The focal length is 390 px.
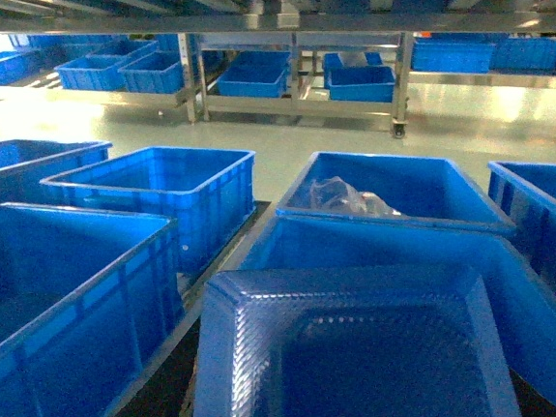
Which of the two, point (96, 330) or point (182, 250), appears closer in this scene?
point (96, 330)

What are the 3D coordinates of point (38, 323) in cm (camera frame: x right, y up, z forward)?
(-20.3, -9.8, 33.4)

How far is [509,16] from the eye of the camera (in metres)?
0.73

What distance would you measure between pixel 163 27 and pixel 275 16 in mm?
262

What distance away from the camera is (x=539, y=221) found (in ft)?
2.21

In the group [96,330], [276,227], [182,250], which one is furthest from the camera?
[182,250]

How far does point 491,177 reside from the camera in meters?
0.92

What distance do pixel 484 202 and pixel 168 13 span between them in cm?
78.4

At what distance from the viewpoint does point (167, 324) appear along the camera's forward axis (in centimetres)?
55.9

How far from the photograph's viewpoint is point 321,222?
572mm

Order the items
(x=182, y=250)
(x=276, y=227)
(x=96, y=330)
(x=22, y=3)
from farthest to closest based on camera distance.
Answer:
1. (x=22, y=3)
2. (x=182, y=250)
3. (x=276, y=227)
4. (x=96, y=330)

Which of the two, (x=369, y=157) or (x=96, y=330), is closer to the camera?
(x=96, y=330)

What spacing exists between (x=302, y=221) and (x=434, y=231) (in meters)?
0.19

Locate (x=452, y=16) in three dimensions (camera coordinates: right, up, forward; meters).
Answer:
(0.342, 0.376, 0.752)

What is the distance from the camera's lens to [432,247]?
54.3cm

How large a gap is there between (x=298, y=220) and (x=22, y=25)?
92.0 centimetres

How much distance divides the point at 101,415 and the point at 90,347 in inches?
3.38

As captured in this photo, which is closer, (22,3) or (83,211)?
(83,211)

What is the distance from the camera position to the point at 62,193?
2.441 feet

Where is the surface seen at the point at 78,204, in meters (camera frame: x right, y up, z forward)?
(-0.369, 0.007, 0.738)

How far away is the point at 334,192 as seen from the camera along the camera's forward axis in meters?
0.80

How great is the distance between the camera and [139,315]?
48.9 centimetres

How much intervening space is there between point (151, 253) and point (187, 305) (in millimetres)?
185
